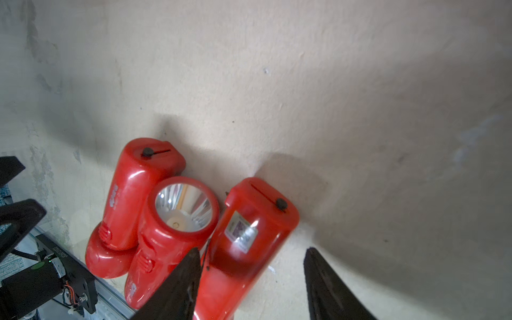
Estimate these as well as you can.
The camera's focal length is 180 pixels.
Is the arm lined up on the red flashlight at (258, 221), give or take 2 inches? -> Yes
